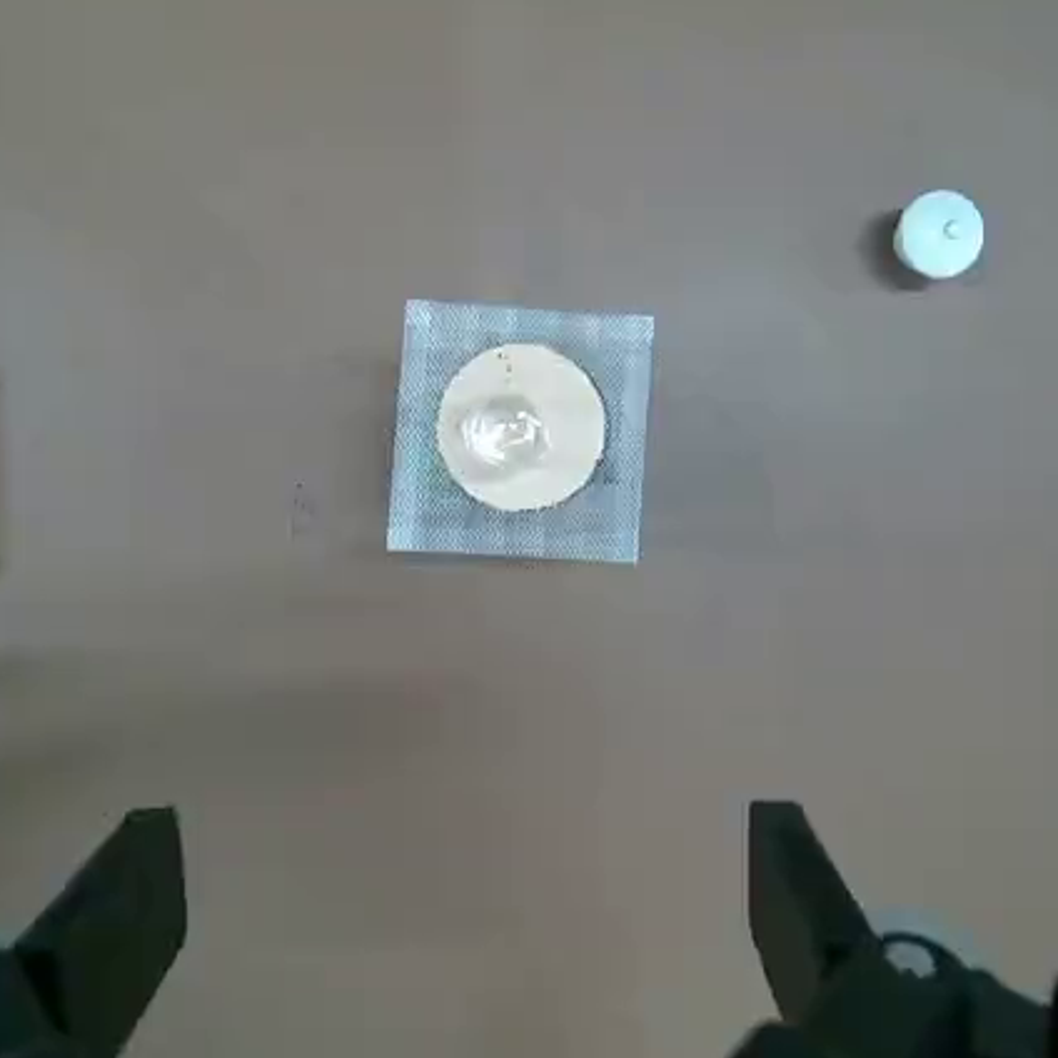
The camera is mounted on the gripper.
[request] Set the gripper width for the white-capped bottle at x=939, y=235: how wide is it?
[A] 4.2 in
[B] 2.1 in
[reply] B
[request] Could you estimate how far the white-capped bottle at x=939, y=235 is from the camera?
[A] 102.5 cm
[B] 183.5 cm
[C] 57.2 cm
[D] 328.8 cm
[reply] C
